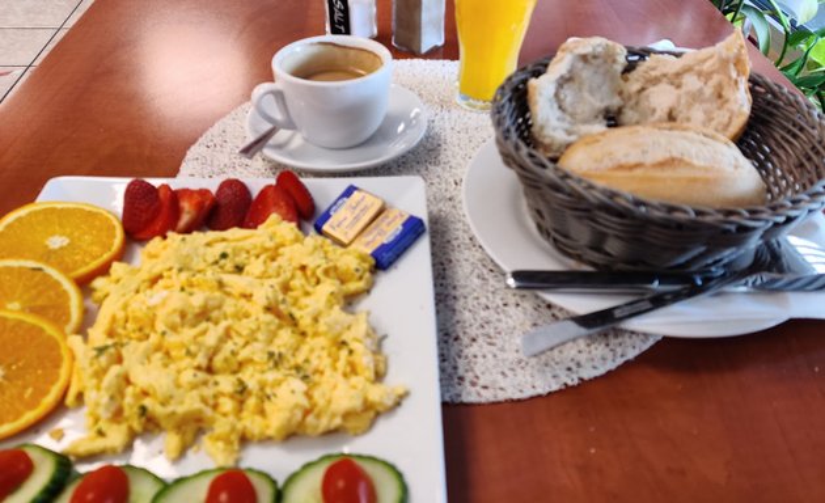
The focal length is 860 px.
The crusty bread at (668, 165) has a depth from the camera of 20.6 in.
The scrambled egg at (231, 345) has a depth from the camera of 19.8 in.
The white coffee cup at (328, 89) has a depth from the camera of 25.4 in.
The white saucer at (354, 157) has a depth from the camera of 26.7 in.
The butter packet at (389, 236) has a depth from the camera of 22.4 in.
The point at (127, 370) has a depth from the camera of 19.2 in.
